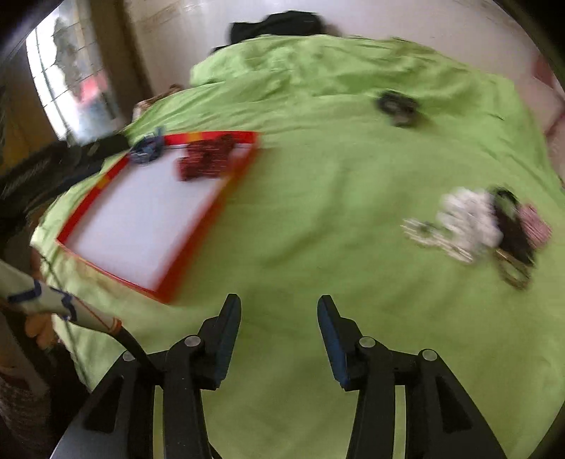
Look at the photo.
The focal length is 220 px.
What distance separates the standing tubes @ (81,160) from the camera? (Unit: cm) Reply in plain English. I can't tell, because I don't see any standing tubes.
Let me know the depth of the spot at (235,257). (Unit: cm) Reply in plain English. The estimated depth of the spot at (235,257) from the camera is 19.5 cm.
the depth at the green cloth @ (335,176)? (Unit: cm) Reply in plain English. Judging by eye, the green cloth @ (335,176) is 24.7 cm from the camera.
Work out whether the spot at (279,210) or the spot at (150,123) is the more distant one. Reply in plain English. Between the spot at (279,210) and the spot at (150,123), the greater distance from the camera belongs to the spot at (150,123).
